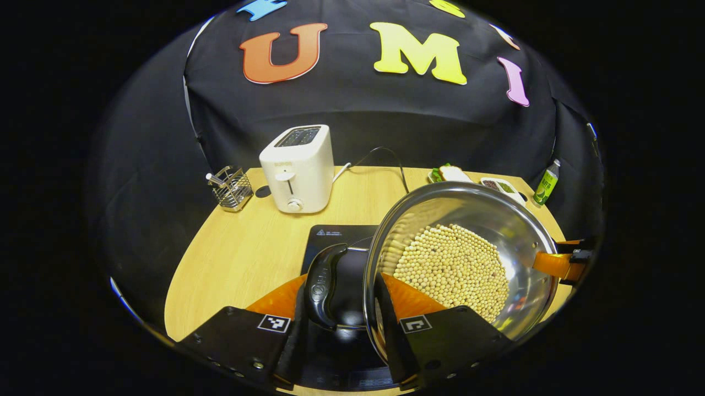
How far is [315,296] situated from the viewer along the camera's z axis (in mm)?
104

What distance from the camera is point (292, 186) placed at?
0.32 m

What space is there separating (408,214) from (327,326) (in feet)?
0.48

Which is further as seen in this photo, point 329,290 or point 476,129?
point 476,129

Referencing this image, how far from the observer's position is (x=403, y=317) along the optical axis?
7.1cm

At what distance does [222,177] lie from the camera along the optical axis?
1.180 ft

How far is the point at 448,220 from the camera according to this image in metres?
0.22

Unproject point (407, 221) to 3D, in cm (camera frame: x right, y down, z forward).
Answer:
(6.4, 2.7, 18.9)

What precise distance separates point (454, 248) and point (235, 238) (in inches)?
15.63

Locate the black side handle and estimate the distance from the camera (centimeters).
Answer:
(325,281), 11.4 centimeters

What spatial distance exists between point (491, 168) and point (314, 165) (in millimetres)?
778

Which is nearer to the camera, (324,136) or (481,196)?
(481,196)

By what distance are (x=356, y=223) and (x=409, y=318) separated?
29.5 cm

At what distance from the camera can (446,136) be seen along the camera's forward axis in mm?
535

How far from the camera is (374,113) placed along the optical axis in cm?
49.4

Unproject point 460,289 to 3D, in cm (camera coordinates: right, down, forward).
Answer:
(12.6, 11.7, 14.8)

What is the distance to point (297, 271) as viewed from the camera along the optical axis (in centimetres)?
26.3

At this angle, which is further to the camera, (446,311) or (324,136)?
(324,136)
